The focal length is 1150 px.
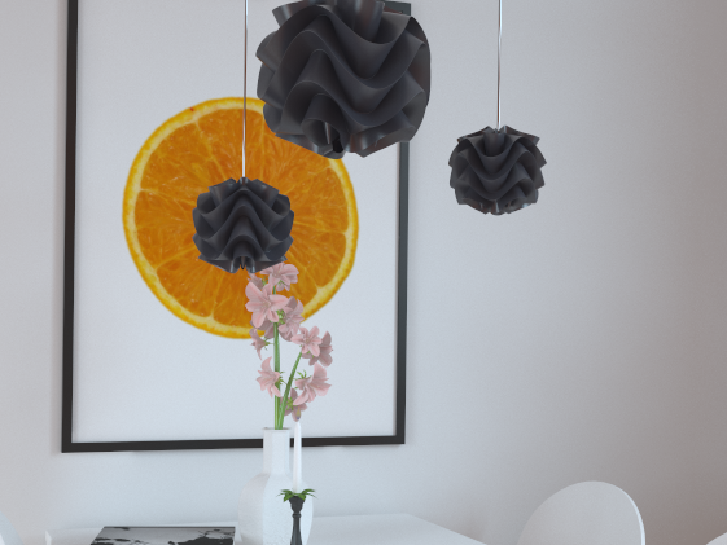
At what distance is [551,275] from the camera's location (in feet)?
9.53

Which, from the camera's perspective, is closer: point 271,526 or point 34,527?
point 271,526

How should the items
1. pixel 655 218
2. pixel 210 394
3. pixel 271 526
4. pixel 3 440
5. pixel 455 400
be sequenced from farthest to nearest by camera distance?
pixel 655 218, pixel 455 400, pixel 210 394, pixel 3 440, pixel 271 526

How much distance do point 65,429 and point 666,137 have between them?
1.70 metres

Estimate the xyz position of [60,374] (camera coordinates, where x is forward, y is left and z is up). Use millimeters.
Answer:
(2452, 652, -220)

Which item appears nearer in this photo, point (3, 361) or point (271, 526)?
point (271, 526)

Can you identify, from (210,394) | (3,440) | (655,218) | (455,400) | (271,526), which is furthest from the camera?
(655,218)

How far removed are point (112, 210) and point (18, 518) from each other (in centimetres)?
69

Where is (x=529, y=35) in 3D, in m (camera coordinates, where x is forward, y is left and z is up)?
(2.91, -0.41, 0.59)

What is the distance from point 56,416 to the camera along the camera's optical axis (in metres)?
2.45

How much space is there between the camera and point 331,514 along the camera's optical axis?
2.67 metres

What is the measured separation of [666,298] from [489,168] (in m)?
1.17

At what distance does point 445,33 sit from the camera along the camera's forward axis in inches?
111

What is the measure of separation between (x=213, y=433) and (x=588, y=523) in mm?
867

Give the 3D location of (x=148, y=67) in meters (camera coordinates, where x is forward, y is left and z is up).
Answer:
(2.54, 0.47, 0.45)

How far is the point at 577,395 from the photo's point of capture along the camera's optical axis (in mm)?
2919

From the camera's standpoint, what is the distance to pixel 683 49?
307cm

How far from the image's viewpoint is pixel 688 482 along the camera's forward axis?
3034 millimetres

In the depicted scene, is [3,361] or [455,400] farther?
[455,400]

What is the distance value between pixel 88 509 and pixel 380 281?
2.77 ft

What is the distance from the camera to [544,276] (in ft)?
9.51

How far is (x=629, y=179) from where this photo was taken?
9.84 feet

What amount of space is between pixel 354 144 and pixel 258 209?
214 mm
